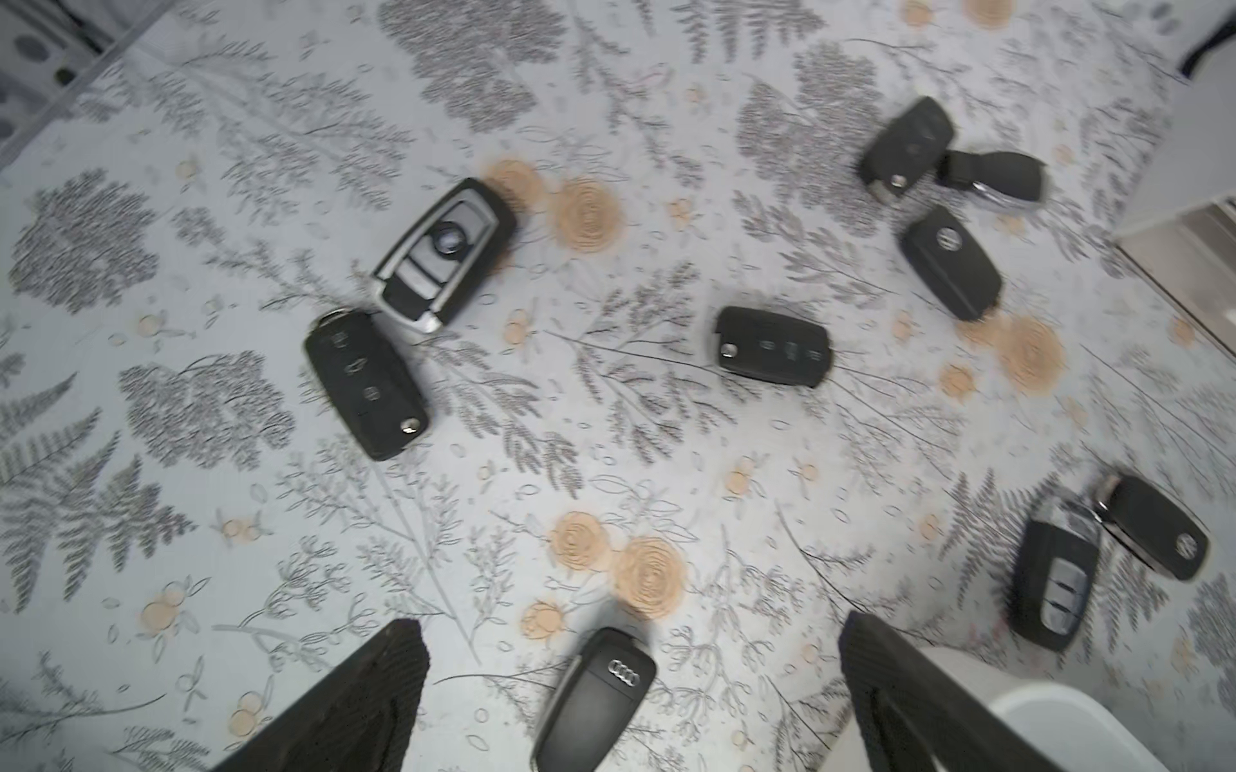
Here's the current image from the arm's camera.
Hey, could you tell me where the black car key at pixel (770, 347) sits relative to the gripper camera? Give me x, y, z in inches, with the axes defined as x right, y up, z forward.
(3.0, 0.8, 8.9)
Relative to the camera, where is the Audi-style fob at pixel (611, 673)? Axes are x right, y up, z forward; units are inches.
(-0.2, -4.8, 7.7)
